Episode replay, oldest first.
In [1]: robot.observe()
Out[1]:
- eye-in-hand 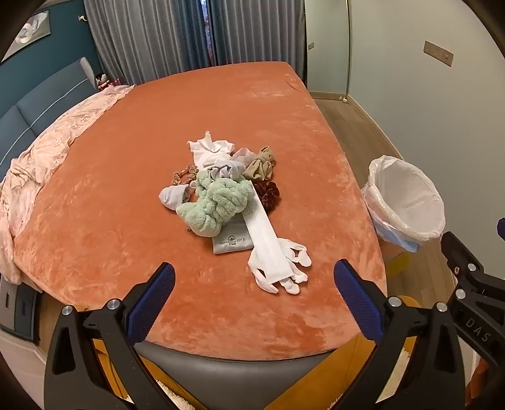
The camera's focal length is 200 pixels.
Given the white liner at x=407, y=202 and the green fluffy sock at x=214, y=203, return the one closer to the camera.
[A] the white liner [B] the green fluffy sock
[B]
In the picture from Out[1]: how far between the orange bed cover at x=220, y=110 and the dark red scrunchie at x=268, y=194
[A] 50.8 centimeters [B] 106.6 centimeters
[A]
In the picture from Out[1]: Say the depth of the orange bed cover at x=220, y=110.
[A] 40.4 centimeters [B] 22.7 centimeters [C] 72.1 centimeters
[C]
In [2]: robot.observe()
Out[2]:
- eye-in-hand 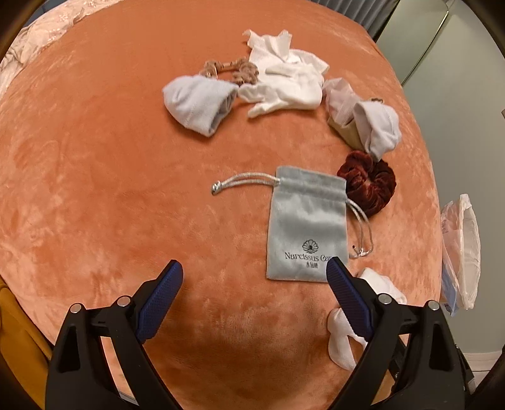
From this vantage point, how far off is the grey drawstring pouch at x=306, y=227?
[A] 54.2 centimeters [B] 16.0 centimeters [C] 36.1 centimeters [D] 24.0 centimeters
[B]
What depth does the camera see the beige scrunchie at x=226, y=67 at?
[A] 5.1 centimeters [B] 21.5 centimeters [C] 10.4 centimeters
[B]
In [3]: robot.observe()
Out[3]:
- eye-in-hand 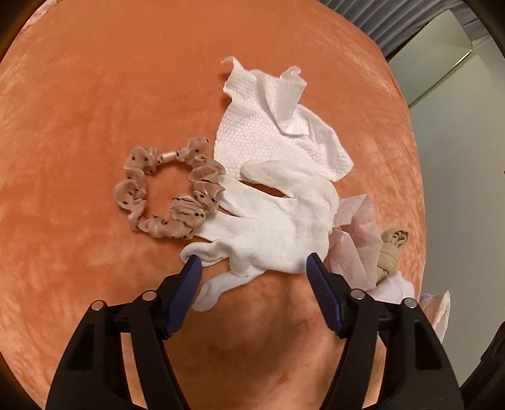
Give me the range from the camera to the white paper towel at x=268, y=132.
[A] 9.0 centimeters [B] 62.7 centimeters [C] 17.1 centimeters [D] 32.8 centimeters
[C]
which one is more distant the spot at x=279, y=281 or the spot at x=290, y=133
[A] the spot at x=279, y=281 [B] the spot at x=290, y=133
[B]
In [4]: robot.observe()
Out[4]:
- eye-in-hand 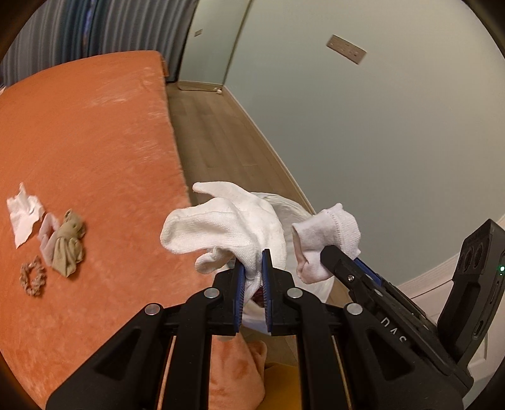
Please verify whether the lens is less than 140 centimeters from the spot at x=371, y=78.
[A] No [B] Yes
[B]
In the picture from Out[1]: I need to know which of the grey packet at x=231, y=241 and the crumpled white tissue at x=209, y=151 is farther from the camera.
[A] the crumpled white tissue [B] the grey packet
[A]
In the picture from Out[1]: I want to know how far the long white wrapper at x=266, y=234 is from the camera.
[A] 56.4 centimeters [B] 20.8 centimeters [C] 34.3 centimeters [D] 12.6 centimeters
[C]
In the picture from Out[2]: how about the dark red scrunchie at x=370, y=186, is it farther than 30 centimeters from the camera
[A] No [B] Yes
[A]
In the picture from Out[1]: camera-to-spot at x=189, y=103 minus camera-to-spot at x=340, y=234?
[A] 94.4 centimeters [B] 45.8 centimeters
[B]
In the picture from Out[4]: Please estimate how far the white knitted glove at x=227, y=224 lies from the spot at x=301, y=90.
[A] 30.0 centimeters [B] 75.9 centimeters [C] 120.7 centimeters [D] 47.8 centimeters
[C]
